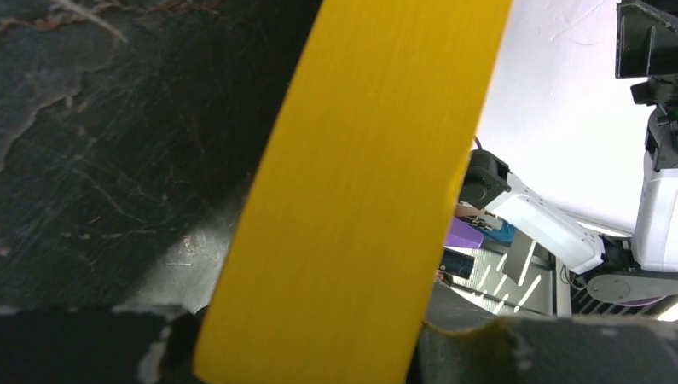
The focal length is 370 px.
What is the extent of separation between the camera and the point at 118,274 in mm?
93

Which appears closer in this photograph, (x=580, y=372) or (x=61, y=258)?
(x=580, y=372)

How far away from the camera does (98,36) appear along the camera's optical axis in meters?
0.070

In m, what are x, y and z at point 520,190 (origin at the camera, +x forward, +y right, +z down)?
(0.574, 0.287, -0.002)

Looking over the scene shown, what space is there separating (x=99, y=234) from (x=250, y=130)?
6.0cm

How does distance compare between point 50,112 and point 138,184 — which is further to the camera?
point 138,184

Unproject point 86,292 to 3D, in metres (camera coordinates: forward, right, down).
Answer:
(0.085, -0.057, 0.023)

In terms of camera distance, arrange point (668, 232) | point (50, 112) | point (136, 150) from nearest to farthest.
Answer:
1. point (50, 112)
2. point (136, 150)
3. point (668, 232)

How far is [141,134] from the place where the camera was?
86 mm

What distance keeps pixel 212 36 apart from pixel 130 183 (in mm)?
44

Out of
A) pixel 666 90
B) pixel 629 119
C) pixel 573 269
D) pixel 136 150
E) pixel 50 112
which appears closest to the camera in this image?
pixel 50 112

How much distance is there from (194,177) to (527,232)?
60.7 cm

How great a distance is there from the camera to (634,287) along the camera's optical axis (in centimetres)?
55.2

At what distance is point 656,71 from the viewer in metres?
0.339

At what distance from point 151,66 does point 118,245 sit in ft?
0.140

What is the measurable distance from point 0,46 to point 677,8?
503mm

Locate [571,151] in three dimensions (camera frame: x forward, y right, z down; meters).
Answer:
(0.826, 0.534, -0.093)

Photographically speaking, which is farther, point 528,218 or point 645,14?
point 528,218

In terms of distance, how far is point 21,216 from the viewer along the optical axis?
67 mm

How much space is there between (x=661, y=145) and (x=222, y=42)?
0.553 metres

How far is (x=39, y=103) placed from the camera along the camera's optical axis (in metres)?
0.064

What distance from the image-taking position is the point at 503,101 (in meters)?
0.804

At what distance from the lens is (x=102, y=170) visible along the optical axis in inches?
3.13
